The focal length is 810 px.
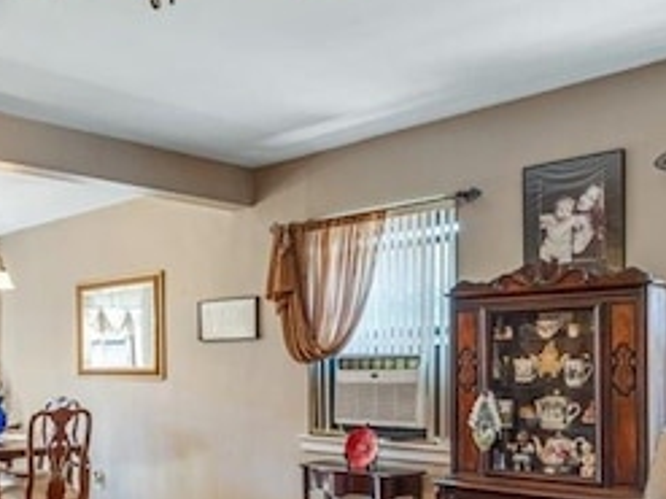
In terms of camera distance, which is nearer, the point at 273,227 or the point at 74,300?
the point at 273,227

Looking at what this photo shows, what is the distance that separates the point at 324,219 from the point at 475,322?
1234 mm

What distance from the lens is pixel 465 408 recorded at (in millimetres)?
3732

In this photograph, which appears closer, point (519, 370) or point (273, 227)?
point (519, 370)

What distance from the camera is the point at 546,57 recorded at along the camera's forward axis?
3.67 m

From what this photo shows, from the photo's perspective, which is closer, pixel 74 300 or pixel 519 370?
pixel 519 370

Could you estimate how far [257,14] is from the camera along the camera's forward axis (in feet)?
9.88

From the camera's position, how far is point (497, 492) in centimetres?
349

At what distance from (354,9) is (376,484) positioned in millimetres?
2189

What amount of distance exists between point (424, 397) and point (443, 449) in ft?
0.94

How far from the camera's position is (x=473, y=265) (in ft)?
13.7

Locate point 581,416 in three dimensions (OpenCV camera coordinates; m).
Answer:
(0.98, 0.70, 3.51)

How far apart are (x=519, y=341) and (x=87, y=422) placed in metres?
2.55

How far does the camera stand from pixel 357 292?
448cm

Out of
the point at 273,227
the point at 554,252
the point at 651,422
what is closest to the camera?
the point at 651,422

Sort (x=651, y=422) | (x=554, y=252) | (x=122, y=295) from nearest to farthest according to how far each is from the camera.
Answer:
(x=651, y=422) → (x=554, y=252) → (x=122, y=295)

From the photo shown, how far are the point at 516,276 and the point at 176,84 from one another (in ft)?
5.48

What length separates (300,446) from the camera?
15.3 ft

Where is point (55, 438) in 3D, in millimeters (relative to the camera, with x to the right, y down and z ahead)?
(-1640, 1116, 4507)

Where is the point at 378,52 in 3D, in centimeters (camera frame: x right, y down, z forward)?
(15, -76, 347)

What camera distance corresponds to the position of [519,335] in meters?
3.72

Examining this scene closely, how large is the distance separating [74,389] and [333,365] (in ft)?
8.49

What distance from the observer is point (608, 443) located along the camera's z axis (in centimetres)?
337
